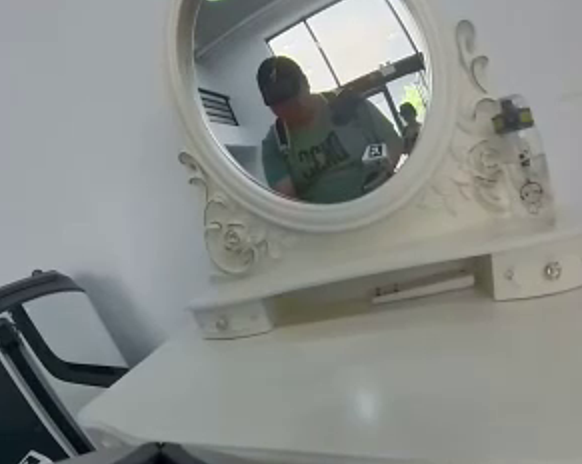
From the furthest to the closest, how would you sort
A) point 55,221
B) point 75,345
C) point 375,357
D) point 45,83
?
point 55,221 > point 45,83 > point 75,345 > point 375,357

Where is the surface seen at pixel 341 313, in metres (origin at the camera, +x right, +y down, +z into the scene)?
(0.101, 0.152, 0.603)

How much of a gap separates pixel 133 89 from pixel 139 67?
0.189ft

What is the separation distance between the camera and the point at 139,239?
785mm

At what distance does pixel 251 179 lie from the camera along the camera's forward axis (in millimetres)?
669

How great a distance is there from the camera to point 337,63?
60.0cm

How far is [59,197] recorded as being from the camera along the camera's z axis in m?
0.842

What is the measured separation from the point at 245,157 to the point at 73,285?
0.578 m

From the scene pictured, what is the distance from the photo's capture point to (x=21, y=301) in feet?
1.595

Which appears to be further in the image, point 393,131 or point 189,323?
point 189,323

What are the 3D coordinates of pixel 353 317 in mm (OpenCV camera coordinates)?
(118, 151, 572)

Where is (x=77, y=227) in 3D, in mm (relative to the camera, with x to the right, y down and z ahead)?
(-698, -45, 849)

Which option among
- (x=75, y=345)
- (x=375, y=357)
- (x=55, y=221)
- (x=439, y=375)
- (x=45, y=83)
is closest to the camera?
(x=439, y=375)

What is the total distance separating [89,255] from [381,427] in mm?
964

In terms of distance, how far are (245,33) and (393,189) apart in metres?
0.427

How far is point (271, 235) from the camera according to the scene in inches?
26.20

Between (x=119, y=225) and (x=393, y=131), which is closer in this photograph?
(x=393, y=131)

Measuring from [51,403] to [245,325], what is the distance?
1.599 feet

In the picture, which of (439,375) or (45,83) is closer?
(439,375)

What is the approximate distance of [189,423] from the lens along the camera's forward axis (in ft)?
1.175

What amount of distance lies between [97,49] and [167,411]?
0.916m

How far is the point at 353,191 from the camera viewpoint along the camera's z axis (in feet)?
2.073

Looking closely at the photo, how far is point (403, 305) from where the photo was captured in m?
0.566
